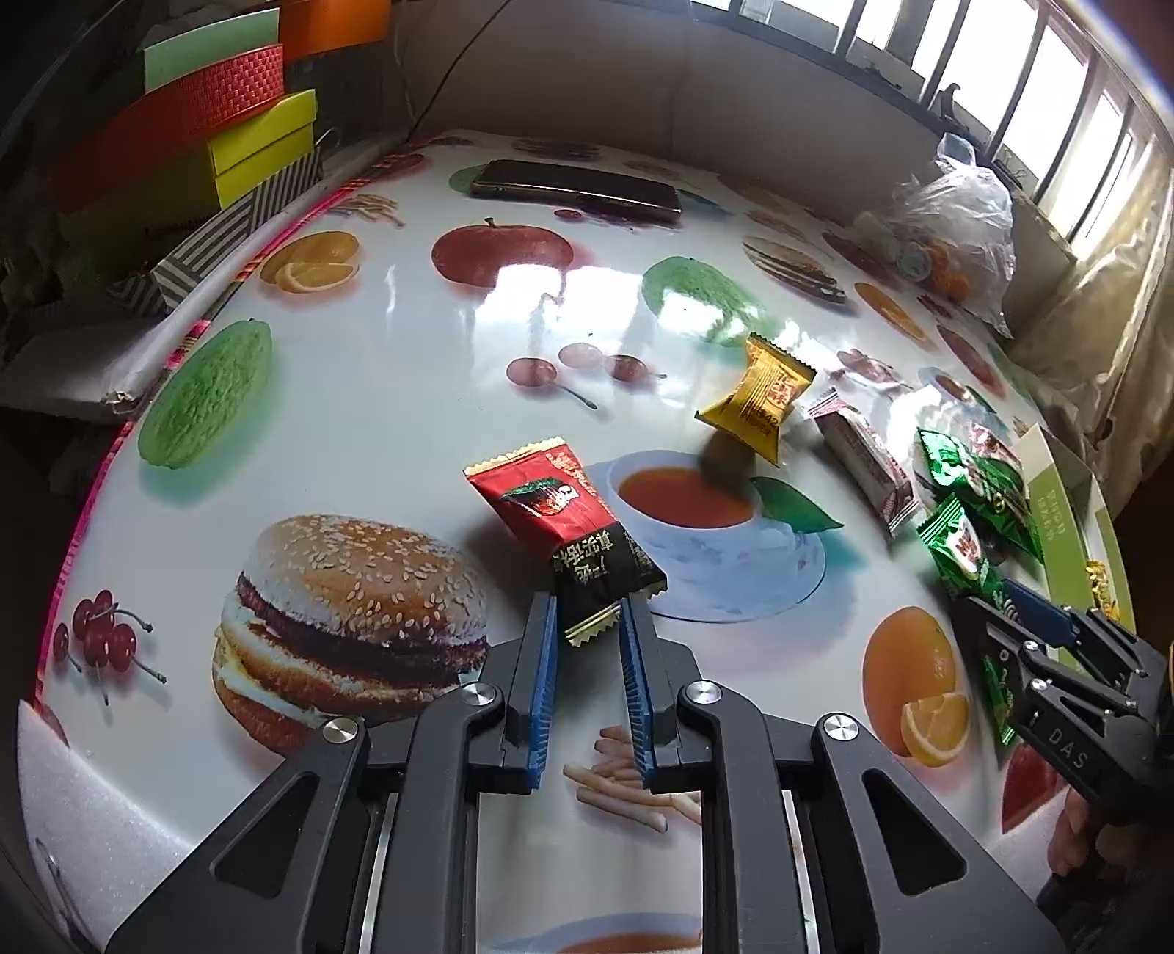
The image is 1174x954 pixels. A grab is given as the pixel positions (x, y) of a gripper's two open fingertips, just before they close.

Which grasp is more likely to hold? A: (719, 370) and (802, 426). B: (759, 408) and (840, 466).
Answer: A

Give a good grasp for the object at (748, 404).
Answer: [[715, 371], [806, 431]]

